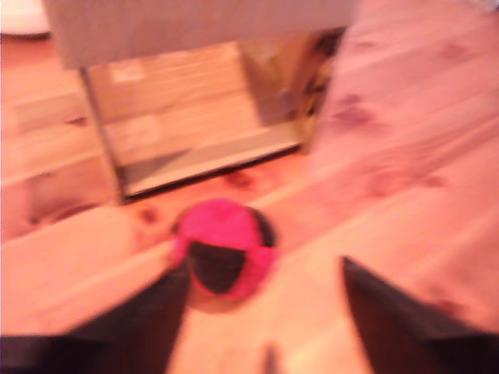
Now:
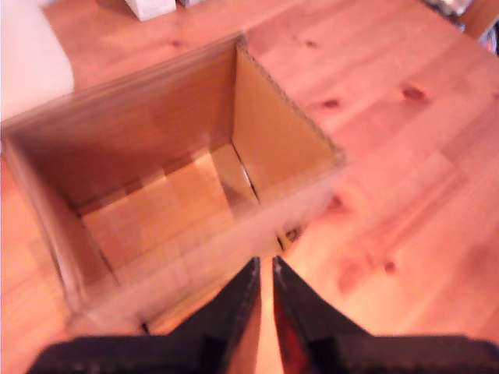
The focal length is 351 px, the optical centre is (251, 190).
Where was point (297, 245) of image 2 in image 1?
[319, 150]
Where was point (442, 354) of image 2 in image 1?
on the gripper
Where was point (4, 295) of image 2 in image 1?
out of view
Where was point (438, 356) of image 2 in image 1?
on the gripper
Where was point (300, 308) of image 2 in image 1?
on the gripper
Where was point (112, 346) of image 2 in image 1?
on the gripper
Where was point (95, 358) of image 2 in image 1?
on the gripper
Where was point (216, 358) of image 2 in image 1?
on the gripper
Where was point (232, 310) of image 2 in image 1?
on the gripper
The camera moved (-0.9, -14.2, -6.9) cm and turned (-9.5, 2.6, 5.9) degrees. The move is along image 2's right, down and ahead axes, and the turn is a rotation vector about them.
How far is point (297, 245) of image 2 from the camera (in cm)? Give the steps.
Match in image 1: (319, 150)
Lens distortion: small
Corrected for the turn = (319, 150) rotated by (9.5, -2.6, -5.9) degrees = (297, 84)
Disparity in y = 84 − 245 = -161 px
Pixels from centre = 84 − 190 = -106 px
Depth = (focal length × move down − pixels from centre × move ahead) ÷ disparity = (351 × (-14.2) − (-106) × (-6.9)) ÷ (-161) = (-4984.2 − 731.4) ÷ (-161) = -5715.6 ÷ (-161) = 35.5 cm
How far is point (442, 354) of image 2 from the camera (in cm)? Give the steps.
Match in image 1: it moves with the camera, so can't triangulate
Depth ≈ 5.4 cm
